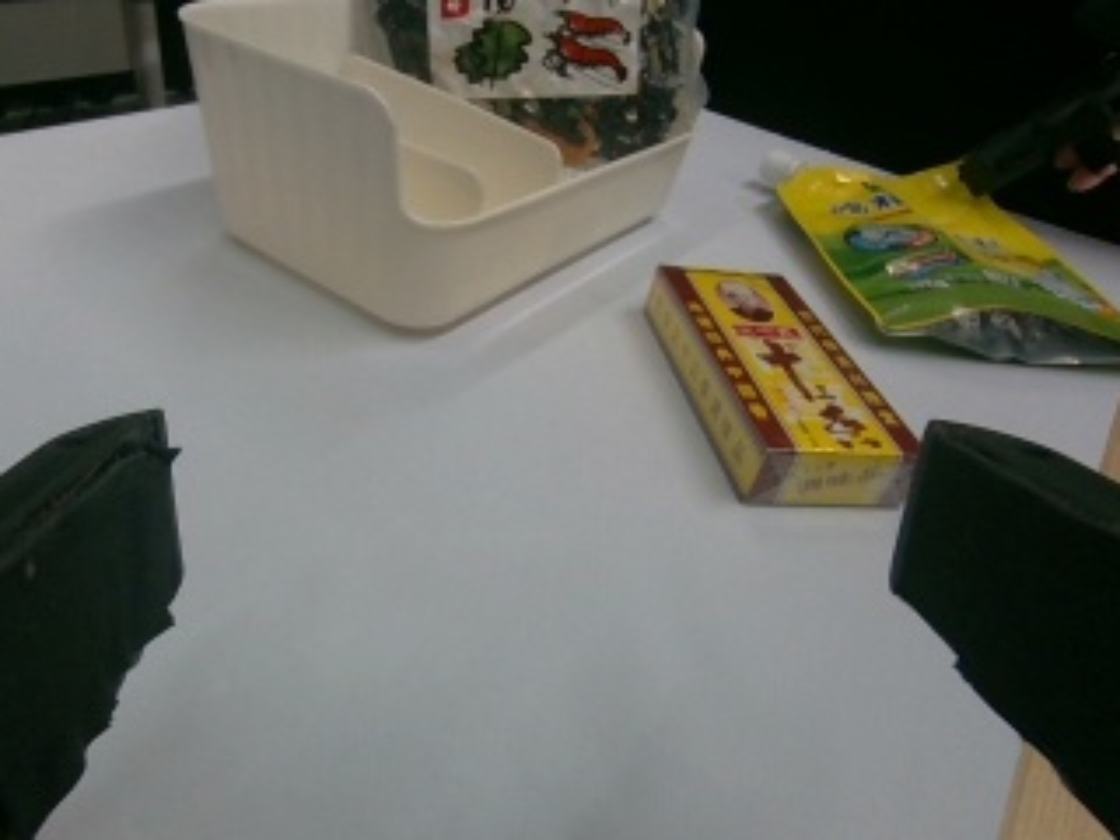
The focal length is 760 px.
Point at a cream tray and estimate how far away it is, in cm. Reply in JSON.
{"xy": [302, 176], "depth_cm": 28.0}
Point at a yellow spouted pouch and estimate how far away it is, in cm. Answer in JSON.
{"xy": [950, 260], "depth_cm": 35.5}
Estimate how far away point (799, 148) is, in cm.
56.4
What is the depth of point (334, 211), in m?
0.278
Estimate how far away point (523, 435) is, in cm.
25.9
